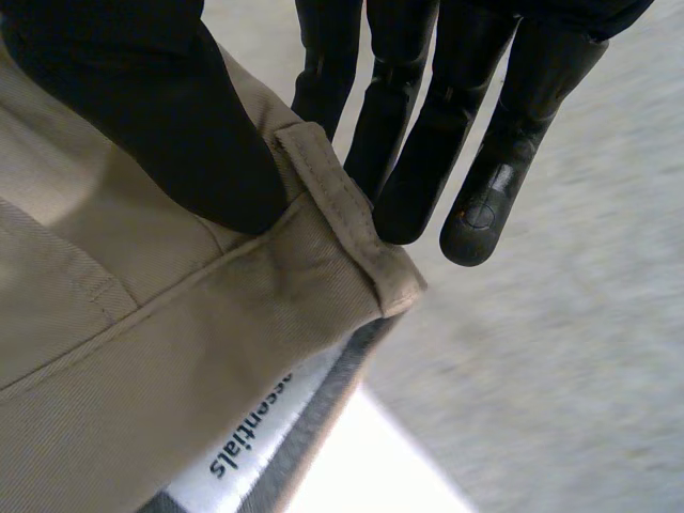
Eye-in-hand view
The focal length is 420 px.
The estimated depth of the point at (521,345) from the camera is 51.2 cm.
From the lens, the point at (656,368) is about 47.1 cm away.
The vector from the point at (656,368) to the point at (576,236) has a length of 17.2 cm.
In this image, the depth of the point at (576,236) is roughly 48.2 cm.
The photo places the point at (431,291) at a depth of 53.7 cm.
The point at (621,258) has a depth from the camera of 47.1 cm.
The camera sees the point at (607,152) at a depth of 46.5 cm.
